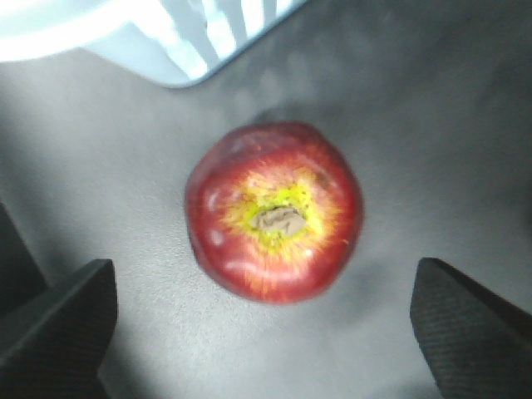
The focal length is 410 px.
gripper aim correction toward the dark apple seen at [274, 199]:
right: 0.3 cm and up: 2.1 cm
the dark apple seen at [274, 199] forward offset from the gripper tips along the gripper's pointing direction:
1.8 cm
